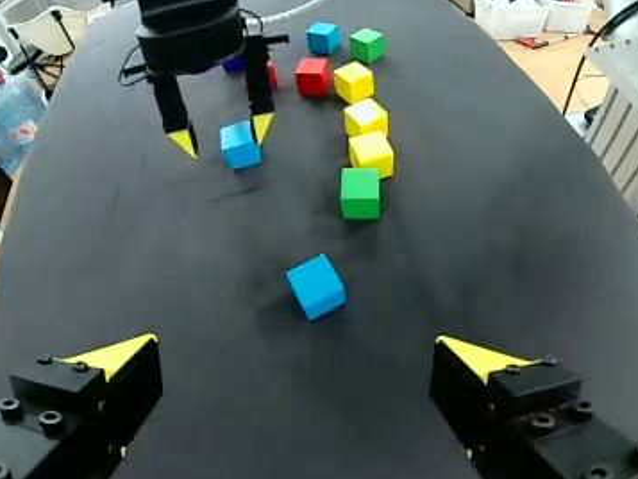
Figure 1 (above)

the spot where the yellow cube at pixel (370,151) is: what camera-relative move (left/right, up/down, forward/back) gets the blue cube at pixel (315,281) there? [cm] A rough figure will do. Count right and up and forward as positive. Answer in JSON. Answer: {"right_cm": 5, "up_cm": 10, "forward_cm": 6}
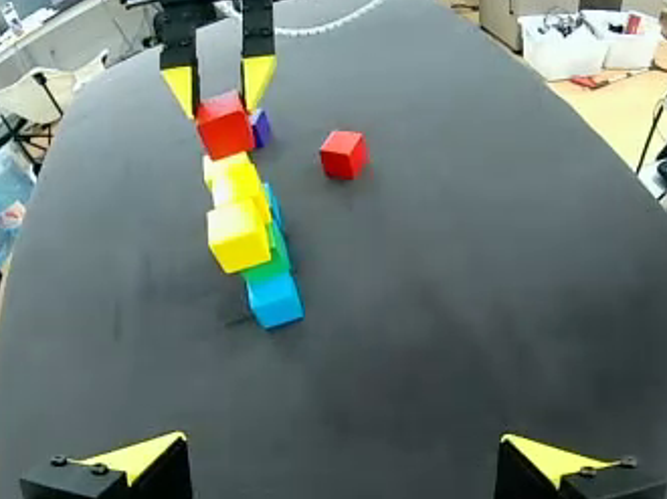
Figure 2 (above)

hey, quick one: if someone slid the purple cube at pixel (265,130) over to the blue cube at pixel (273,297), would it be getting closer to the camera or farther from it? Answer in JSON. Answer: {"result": "closer"}
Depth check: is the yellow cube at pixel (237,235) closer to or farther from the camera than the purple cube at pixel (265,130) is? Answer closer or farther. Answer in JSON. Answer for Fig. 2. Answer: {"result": "closer"}
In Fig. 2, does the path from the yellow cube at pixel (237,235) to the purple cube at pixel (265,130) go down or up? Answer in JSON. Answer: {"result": "up"}
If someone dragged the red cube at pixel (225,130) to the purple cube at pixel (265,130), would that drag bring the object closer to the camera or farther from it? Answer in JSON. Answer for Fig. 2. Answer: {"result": "farther"}
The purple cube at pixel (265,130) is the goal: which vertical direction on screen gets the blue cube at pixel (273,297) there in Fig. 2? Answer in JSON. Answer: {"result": "up"}
